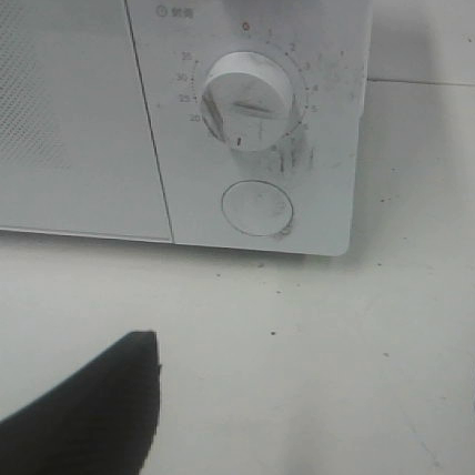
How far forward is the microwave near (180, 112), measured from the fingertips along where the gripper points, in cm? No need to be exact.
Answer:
Only counting the approach direction, the microwave near (180, 112) is forward of the fingertip plane by 14 cm.
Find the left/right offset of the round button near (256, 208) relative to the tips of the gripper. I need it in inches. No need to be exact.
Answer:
The horizontal offset in the image from the tool tip to the round button near (256, 208) is 1 in left.
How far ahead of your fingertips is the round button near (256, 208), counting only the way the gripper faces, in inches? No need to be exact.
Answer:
The approach depth from the fingertips to the round button near (256, 208) is about 6 in.
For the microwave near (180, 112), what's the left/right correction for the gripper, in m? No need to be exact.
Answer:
In the left-right direction, the microwave near (180, 112) is displaced from the claw by 0.06 m left.
